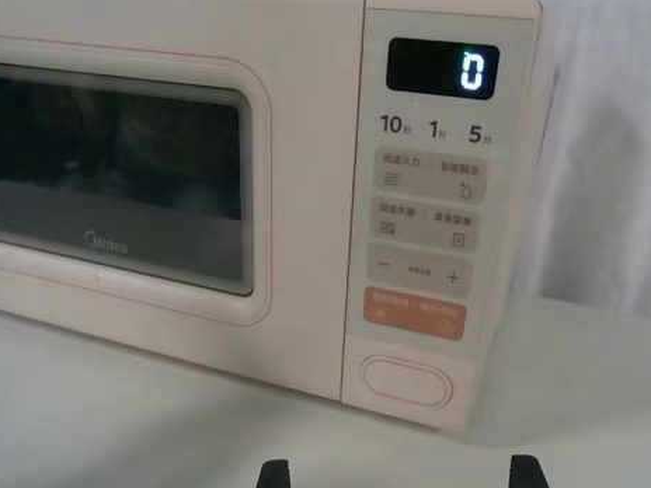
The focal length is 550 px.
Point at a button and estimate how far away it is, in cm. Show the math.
Position in the image: (410, 382)
Edges: (360, 370), (450, 391)
Size in pixels = sqrt((450 - 360)^2 + (391 - 370)^2) = 92 px
Physical size: about 5.6 cm
Distance = focal length * physical size / size in pixels = 550 * 5.6 / 92 = 33.5 cm
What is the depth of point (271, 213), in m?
0.320
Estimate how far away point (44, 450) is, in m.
0.315
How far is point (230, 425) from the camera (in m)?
0.347
